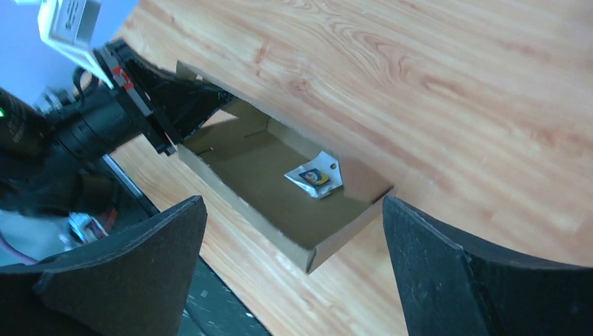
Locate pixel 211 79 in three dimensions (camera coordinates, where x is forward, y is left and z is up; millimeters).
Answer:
(322, 88, 93)

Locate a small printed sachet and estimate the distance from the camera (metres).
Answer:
[313, 175], 0.341 metres

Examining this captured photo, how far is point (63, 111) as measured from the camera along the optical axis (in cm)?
25.5

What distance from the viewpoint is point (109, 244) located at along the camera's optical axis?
87 millimetres

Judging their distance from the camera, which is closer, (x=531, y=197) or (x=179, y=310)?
(x=179, y=310)

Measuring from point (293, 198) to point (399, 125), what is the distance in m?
0.166

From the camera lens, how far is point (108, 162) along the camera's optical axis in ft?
1.679

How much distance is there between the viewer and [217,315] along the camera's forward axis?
1.263 ft

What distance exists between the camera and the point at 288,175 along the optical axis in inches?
13.19

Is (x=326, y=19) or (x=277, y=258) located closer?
(x=277, y=258)

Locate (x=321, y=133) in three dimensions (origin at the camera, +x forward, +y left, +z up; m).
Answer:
(0.397, -0.037, 0.043)

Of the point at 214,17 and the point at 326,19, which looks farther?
the point at 214,17

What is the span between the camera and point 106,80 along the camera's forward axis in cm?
23.7

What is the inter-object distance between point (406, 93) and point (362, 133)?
0.075 m

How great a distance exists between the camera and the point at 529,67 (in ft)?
1.091

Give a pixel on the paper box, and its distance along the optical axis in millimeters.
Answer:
(246, 157), 351 millimeters

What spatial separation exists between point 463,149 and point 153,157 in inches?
17.36

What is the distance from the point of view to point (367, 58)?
399 millimetres

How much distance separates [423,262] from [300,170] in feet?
0.828
